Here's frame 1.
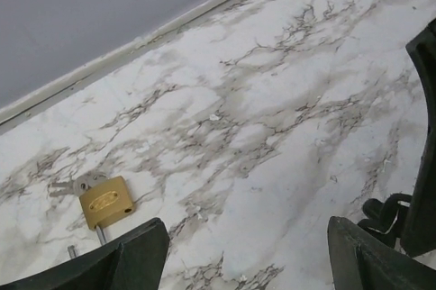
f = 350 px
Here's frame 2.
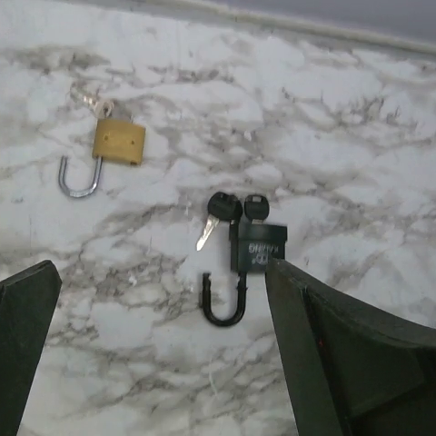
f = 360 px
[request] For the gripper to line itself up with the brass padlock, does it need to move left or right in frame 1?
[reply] left
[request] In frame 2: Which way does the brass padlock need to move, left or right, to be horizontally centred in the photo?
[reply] right
